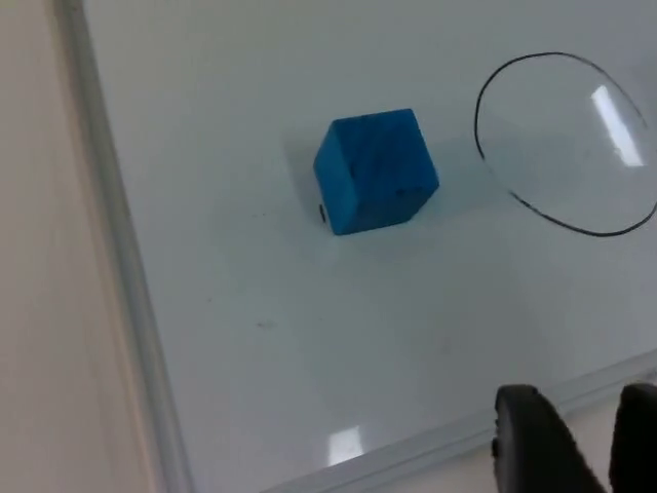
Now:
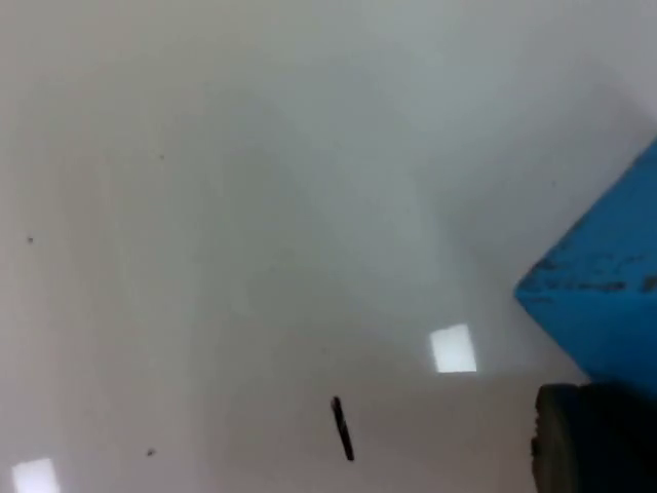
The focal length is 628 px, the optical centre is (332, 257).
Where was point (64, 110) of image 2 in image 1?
[227, 117]
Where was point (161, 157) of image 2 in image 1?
[258, 134]
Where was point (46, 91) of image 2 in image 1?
[222, 112]
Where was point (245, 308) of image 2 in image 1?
[286, 181]
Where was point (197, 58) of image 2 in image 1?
[270, 106]
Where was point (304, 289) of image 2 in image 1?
[305, 177]
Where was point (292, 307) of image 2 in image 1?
[301, 182]
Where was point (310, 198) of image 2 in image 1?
[306, 151]
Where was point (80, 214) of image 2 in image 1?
[232, 148]
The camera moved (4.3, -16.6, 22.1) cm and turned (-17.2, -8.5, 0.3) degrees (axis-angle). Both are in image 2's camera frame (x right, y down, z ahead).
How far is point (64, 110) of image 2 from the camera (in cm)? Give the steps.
In image 1: (227, 117)
Lens distortion: small
With the camera's turn undone = (227, 117) rotated by (17.2, 8.5, -0.3) degrees = (313, -98)
Parallax in x = 313 - 64 = 249 px
Pixels from centre = 313 - 332 = -19 px
Depth = (focal length * move right - pixels from centre * move ahead) / parallax = (628 * 4.3 - (-19) * 22.1) / 249 = (2700.4 - (-419.9)) / 249 = 3120.3 / 249 = 12.5 cm
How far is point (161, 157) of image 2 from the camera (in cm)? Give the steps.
In image 1: (258, 134)
Lens distortion: small
With the camera's turn undone = (258, 134) rotated by (17.2, 8.5, -0.3) degrees = (348, -79)
Parallax in y = -79 - 157 = -236 px
Pixels from centre = -79 - 257 = -336 px
Depth = (focal length * move down - pixels from centre * move ahead) / parallax = (628 * (-16.6) - (-336) * 22.1) / (-236) = (-10424.8 - (-7425.6)) / (-236) = -2999.2 / (-236) = 12.7 cm
